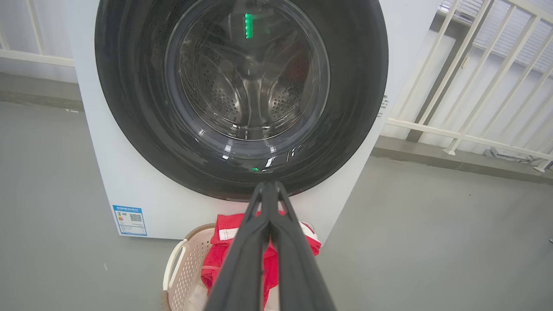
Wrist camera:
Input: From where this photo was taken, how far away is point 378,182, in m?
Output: 1.17 m
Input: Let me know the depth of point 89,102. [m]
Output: 0.37 m
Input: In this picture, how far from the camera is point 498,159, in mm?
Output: 1719 mm
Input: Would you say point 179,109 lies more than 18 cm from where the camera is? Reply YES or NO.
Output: YES
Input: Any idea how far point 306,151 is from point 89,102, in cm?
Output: 43 cm
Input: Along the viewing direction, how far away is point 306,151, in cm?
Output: 45 cm
